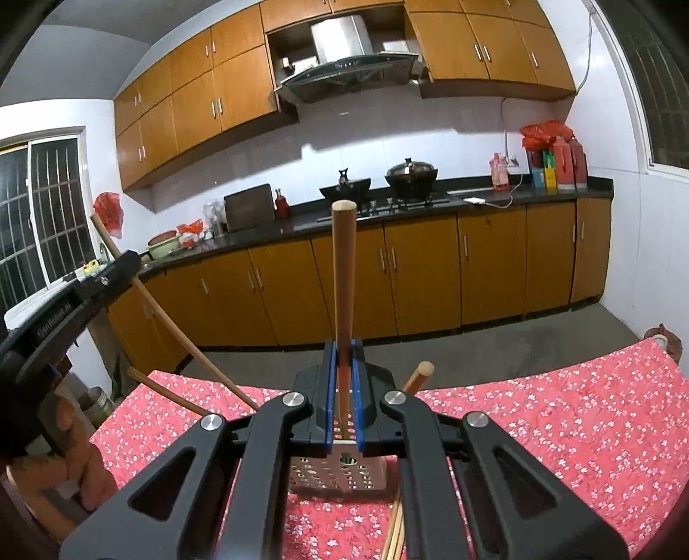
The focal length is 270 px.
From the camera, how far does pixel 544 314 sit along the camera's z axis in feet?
4.544

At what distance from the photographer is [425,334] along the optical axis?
1.554 metres

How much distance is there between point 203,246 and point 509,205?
6.443 ft

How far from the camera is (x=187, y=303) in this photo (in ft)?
5.454

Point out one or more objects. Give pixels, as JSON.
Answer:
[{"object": "red flowered cloth", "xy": [560, 426]}]

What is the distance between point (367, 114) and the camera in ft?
5.180

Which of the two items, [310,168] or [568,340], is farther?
[310,168]

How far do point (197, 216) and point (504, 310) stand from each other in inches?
96.38

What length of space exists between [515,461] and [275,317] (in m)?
1.620

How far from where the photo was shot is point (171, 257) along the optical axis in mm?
1690

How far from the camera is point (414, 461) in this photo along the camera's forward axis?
53 millimetres

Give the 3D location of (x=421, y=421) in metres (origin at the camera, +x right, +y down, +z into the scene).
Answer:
(0.022, 0.041, 0.067)

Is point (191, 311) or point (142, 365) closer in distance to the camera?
point (142, 365)

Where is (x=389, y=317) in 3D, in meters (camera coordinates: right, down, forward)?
(0.259, 0.211, 1.481)

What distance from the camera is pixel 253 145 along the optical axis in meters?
1.765

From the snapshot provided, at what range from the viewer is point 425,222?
1253 mm

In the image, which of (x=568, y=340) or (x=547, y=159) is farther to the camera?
(x=547, y=159)

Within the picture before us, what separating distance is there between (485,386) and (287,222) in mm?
1574
